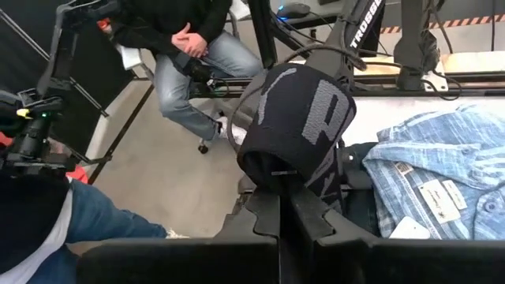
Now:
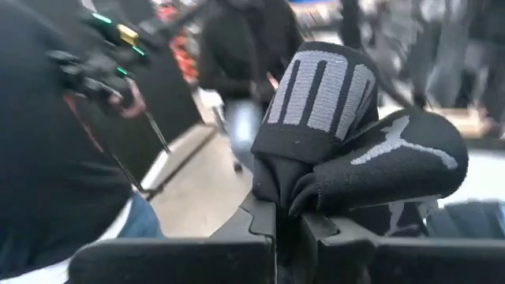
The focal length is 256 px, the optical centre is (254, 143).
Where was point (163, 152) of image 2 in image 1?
[101, 117]
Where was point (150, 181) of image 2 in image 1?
[95, 150]
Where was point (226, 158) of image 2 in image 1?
hidden
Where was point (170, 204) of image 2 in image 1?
[122, 170]
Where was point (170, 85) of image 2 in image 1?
[87, 41]
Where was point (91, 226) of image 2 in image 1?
[42, 221]
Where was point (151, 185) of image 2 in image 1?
[97, 154]
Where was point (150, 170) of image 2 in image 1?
[91, 139]
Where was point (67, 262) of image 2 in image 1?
[28, 258]
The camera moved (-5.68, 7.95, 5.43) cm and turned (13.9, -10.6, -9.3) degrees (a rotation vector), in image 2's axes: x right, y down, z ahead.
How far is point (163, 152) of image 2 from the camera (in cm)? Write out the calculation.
Match in image 1: (101, 117)
Lens distortion: small
Corrected for the turn = (101, 117) rotated by (-13.9, 10.6, 9.3) degrees = (161, 160)
Parallax in y = 160 − 152 = 8 px, too small to triangulate
Depth ≈ 253.5 cm
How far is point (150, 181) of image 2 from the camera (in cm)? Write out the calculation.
Match in image 1: (95, 150)
Lens distortion: small
Corrected for the turn = (95, 150) rotated by (-13.9, 10.6, 9.3) degrees = (148, 189)
Parallax in y = 189 − 181 = 8 px, too small to triangulate
Depth ≈ 224.6 cm
